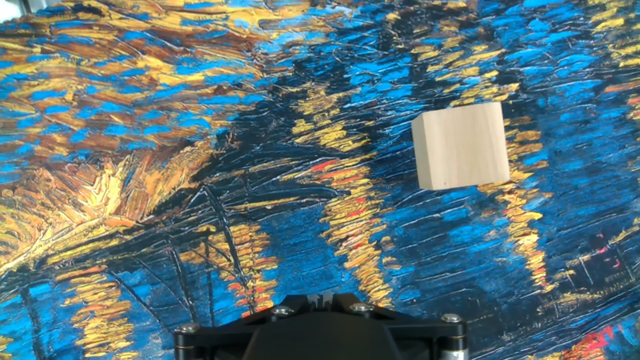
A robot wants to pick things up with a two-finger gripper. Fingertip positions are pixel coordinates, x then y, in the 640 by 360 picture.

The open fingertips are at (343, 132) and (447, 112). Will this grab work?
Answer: No

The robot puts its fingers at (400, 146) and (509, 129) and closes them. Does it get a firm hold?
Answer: Yes

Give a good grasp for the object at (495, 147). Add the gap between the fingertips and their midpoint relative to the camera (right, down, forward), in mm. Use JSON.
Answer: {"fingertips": [[463, 97], [470, 197]], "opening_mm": 82, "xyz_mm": [118, -32, 373]}

